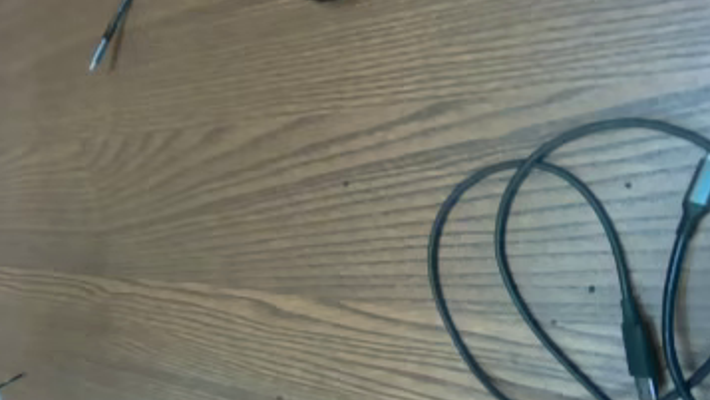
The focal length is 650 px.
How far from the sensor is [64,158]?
23.35 inches

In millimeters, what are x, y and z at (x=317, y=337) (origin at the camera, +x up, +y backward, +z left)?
(-91, -424, 25)

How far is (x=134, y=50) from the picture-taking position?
530mm

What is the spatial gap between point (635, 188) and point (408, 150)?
12.7cm

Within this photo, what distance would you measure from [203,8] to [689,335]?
38.4 cm

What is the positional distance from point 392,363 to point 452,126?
14.6cm

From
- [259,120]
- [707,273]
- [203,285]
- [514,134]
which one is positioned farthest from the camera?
[203,285]

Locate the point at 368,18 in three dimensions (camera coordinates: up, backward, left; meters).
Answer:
(0.111, -0.399, -0.008)

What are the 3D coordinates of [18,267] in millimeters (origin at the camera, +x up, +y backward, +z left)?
(-69, -643, 342)

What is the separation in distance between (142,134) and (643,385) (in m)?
0.406

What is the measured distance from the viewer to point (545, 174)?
0.337m

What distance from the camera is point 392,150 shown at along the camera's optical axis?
390mm

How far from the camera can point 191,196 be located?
49.2 centimetres

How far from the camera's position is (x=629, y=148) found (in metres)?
0.314

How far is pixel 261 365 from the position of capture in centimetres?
45.3

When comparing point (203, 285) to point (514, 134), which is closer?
point (514, 134)

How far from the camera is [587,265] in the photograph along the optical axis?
0.326 metres

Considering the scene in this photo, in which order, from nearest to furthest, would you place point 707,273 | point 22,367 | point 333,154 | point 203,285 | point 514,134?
point 707,273 → point 514,134 → point 333,154 → point 203,285 → point 22,367

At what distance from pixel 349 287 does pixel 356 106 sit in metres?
0.114

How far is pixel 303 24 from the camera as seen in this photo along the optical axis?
0.428 metres

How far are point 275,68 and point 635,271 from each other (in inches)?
10.27

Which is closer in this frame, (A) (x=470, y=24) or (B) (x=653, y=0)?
(B) (x=653, y=0)

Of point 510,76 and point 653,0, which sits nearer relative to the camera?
point 653,0
